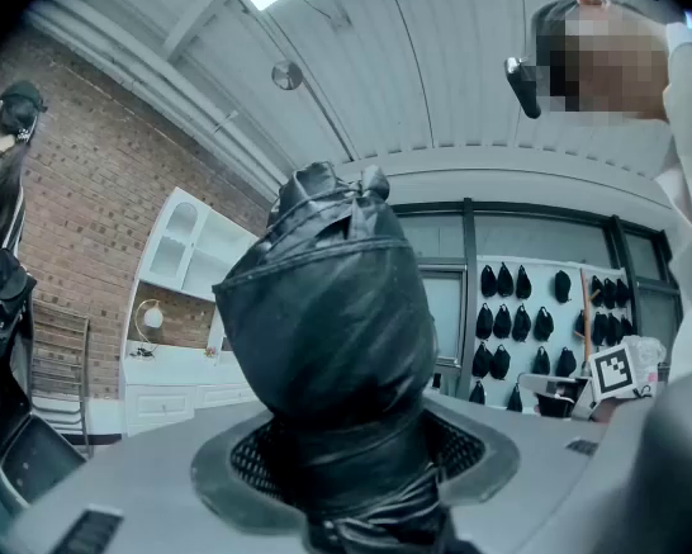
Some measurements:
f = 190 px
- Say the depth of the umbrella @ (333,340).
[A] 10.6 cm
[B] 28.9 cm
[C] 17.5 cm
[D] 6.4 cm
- [D] 6.4 cm
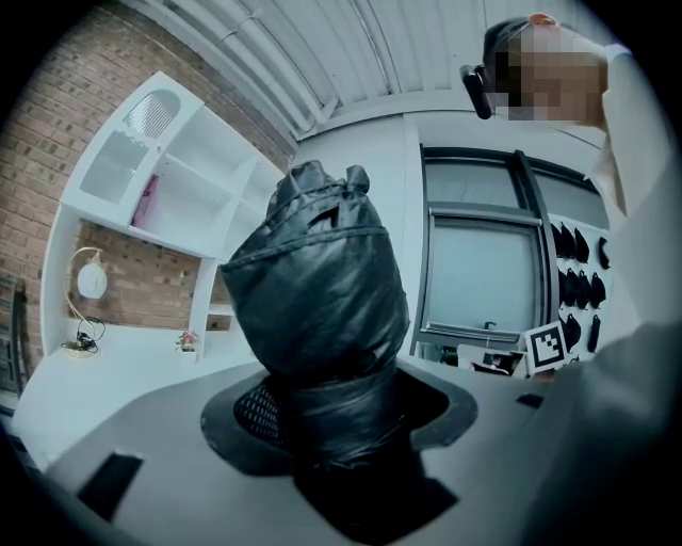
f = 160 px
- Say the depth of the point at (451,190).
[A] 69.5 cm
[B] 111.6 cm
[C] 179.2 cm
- [B] 111.6 cm
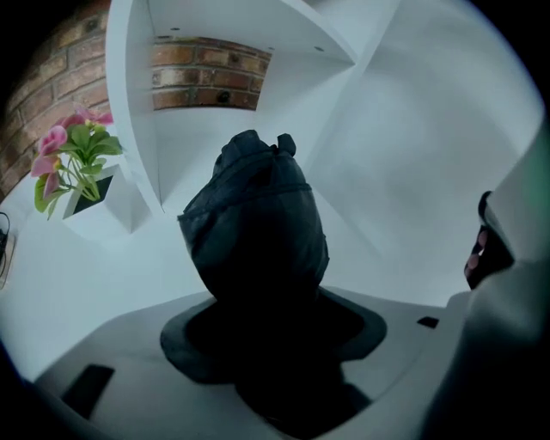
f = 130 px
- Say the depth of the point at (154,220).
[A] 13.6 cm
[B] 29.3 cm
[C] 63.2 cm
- [A] 13.6 cm
